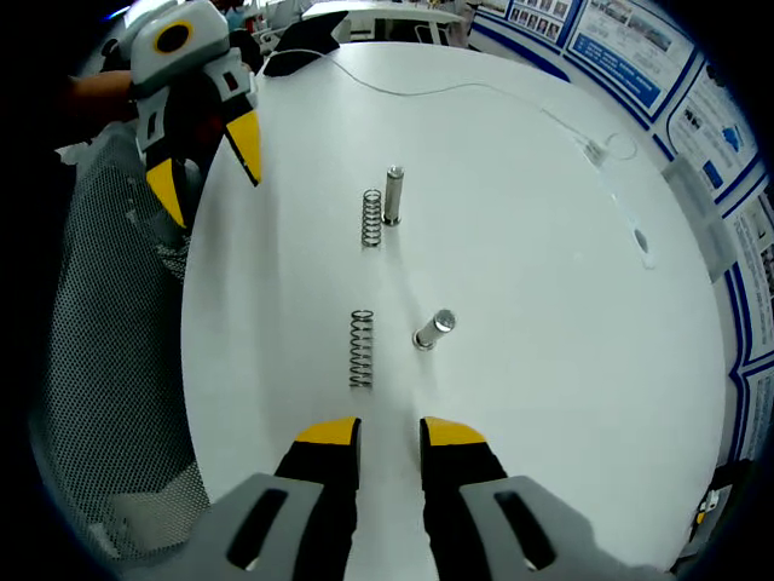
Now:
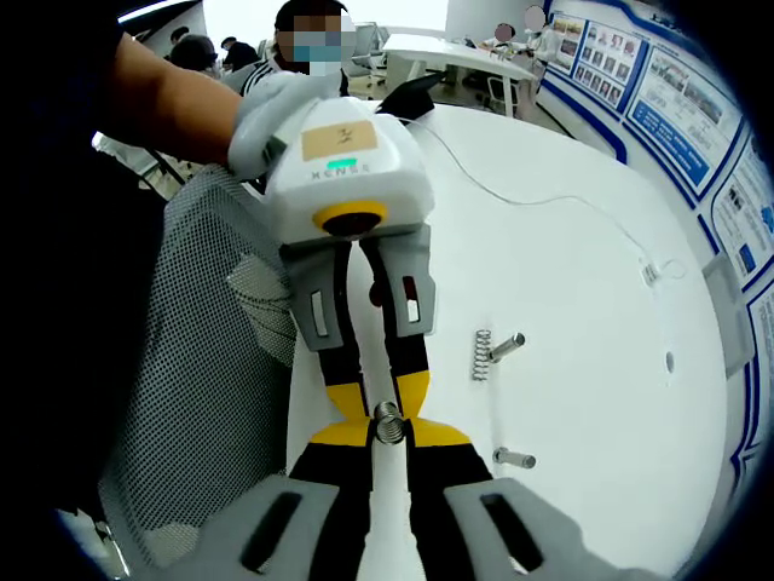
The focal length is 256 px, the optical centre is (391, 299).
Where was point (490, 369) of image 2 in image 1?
[385, 234]
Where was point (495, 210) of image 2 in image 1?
[387, 101]
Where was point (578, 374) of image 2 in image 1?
[512, 233]
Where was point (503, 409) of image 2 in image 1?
[412, 275]
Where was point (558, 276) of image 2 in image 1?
[466, 144]
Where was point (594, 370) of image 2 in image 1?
[535, 231]
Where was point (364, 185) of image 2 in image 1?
moved
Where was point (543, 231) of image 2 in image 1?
[445, 111]
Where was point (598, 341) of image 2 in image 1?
[532, 202]
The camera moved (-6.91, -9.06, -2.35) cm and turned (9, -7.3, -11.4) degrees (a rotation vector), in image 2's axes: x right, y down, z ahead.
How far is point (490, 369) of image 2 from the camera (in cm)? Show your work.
In image 1: (385, 234)
Lens distortion: too large to triangulate
Estimated depth: about 23.8 cm
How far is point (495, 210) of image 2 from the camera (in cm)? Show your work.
In image 1: (387, 101)
Lens distortion: too large to triangulate
Estimated depth: about 33.8 cm
